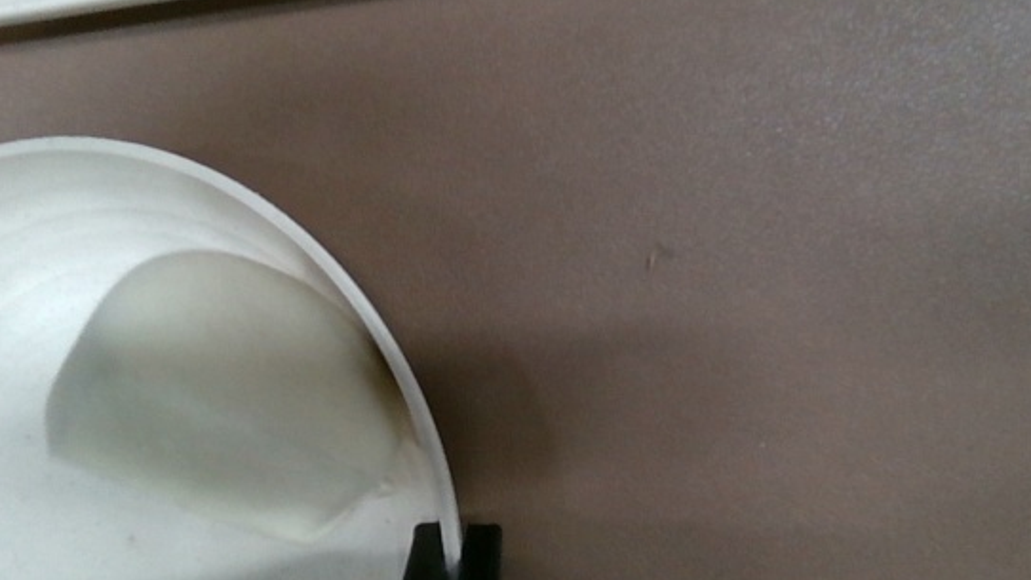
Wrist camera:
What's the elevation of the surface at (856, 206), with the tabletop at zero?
0.000 m
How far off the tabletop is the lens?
0.163 m
